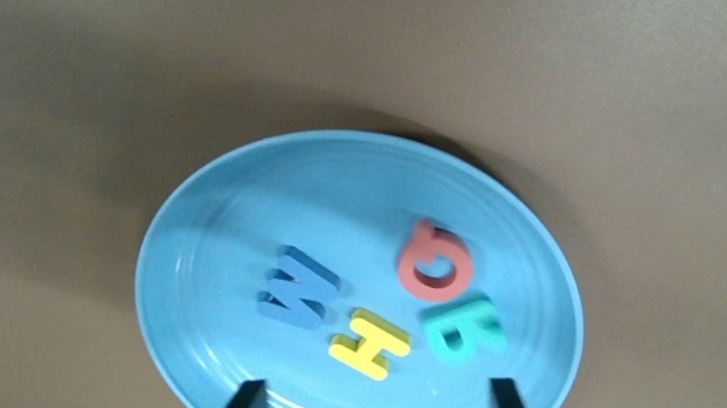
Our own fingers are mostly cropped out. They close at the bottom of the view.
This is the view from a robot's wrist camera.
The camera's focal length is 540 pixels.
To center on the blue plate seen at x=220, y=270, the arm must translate left.
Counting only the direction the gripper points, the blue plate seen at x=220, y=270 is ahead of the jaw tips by 0.09 m.
